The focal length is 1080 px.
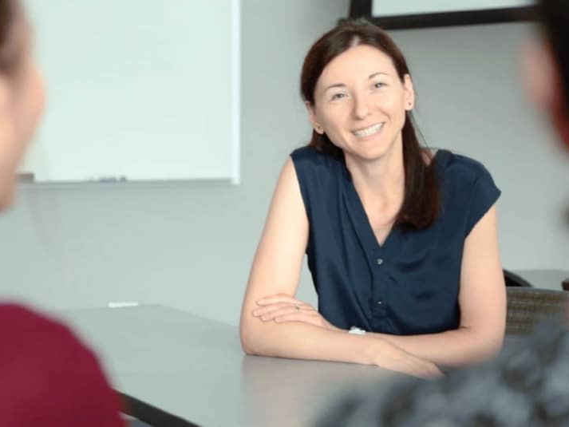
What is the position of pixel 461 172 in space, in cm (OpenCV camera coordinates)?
(45, -10, 277)

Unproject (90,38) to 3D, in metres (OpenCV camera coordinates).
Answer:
(-0.77, -0.69, 4.30)

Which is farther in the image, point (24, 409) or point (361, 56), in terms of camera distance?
point (361, 56)

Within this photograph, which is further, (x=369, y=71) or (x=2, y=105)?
(x=369, y=71)

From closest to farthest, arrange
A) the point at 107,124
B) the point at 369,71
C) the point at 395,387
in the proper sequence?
the point at 395,387 → the point at 369,71 → the point at 107,124

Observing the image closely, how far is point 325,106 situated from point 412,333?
2.00 feet

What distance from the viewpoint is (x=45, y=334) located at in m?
0.76

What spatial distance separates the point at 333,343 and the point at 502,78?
10.4 ft

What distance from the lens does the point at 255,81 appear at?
487 centimetres

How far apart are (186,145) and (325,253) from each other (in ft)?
6.52

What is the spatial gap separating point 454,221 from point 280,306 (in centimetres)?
52

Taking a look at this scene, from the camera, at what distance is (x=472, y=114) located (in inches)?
206

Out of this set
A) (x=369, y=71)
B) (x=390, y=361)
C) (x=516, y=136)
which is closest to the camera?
(x=390, y=361)

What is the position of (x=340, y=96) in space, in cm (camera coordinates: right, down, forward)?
(14, -30, 274)

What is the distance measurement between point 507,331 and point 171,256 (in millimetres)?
2121

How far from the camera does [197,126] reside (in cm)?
464

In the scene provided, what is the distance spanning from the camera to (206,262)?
4865 mm

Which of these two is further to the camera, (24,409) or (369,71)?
(369,71)

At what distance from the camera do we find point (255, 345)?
93.5 inches

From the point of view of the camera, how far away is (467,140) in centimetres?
524

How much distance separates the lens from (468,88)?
5.19m

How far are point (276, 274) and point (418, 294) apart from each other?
1.24ft

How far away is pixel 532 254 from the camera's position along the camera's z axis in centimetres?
528
